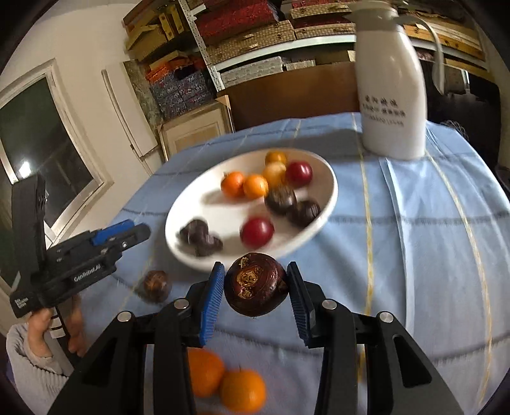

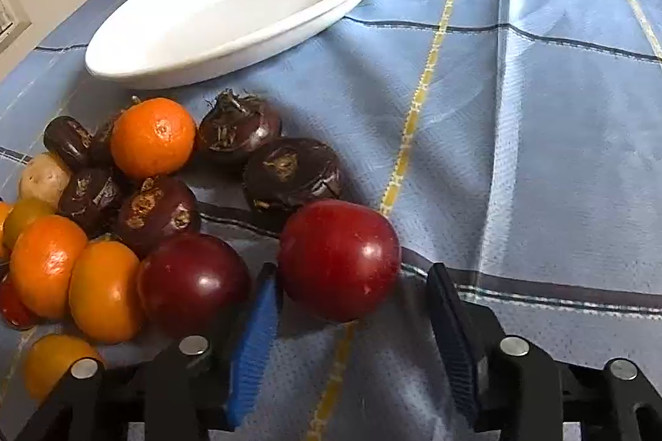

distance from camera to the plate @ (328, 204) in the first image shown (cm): 20.1
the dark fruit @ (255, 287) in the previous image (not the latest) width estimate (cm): 4.0
